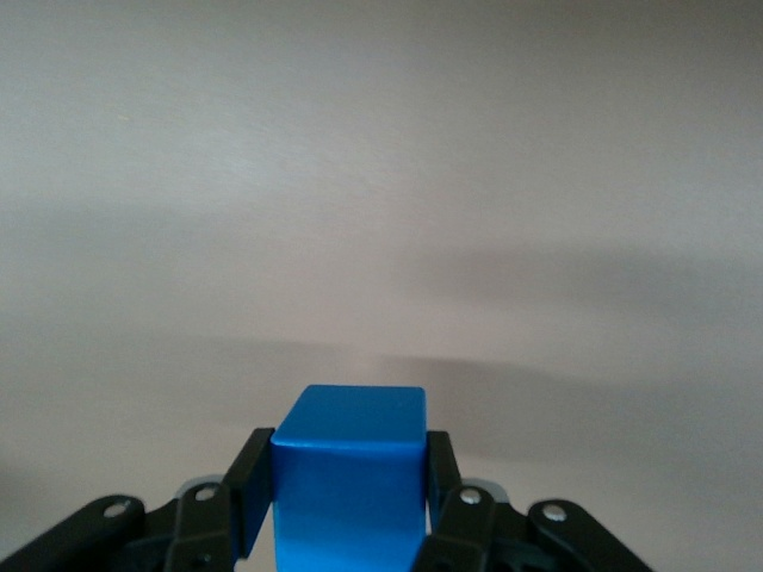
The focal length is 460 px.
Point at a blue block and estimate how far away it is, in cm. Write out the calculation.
Pixel: (351, 443)
Edge pixels: (273, 478), (423, 478)
Size in pixels = 423 - 273 = 150 px
Actual size ~ 4.6 cm
Depth = focal length * actual size / size in pixels = 460 * 4.6 / 150 = 14.1 cm
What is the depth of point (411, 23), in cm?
23.5
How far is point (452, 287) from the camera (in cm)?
25.6
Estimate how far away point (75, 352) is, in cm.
29.1
